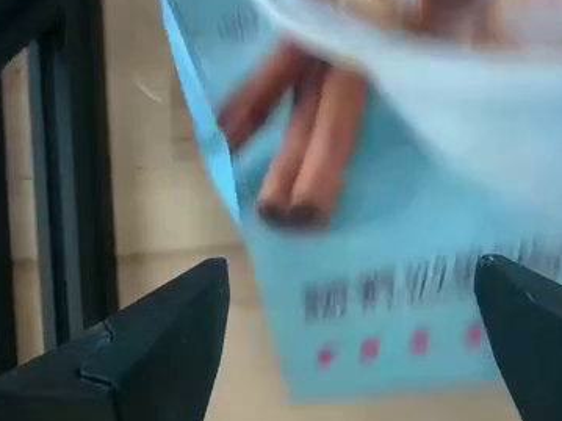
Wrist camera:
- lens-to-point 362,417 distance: 17.4 cm.
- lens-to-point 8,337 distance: 21.8 cm.
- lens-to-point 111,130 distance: 20.1 cm.
